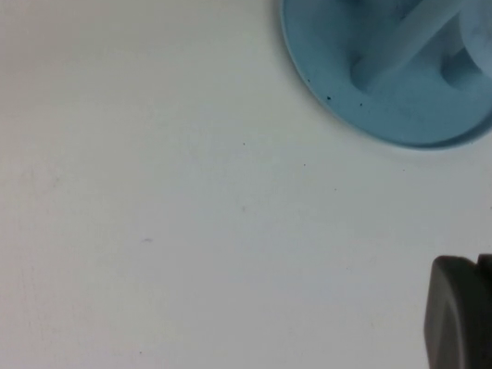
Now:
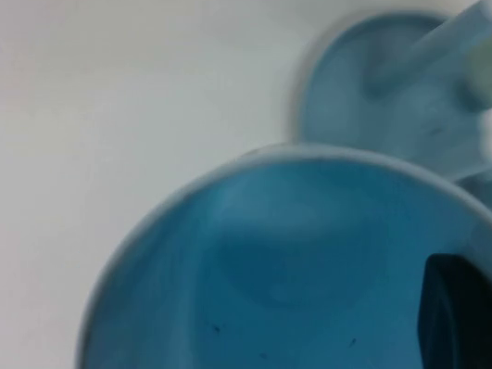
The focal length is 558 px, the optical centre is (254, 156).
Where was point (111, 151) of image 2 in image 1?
[78, 41]
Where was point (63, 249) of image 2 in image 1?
[30, 124]
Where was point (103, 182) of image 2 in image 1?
[70, 67]
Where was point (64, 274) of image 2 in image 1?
[31, 147]
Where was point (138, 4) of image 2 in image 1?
out of view
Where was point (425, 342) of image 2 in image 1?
on the gripper
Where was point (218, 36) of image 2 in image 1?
out of view
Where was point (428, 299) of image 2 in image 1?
on the gripper
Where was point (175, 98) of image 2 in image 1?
out of view
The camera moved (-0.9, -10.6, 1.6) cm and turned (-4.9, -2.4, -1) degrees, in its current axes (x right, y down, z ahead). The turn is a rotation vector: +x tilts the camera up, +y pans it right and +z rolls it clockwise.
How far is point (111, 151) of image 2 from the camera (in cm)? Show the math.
Match in image 1: (78, 41)
Lens distortion: small
Corrected for the turn = (78, 41) rotated by (4.9, 2.4, 1) degrees = (102, -11)
Disparity in y = -11 - 151 = -162 px
Pixels from centre = -11 - 156 = -167 px
Depth = (focal length × move down - pixels from centre × move ahead) / disparity = (558 × (-10.6) - (-167) × 1.6) / (-162) = (-5914.8 - (-267.2)) / (-162) = -5647.6 / (-162) = 34.9 cm
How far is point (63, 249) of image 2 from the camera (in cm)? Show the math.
Match in image 1: (30, 124)
Lens distortion: small
Corrected for the turn = (30, 124) rotated by (4.9, 2.4, 1) degrees = (56, 73)
Disparity in y = 73 - 249 = -176 px
Pixels from centre = 73 - 156 = -83 px
Depth = (focal length × move down - pixels from centre × move ahead) / disparity = (558 × (-10.6) - (-83) × 1.6) / (-176) = (-5914.8 - (-132.8)) / (-176) = -5782 / (-176) = 32.9 cm
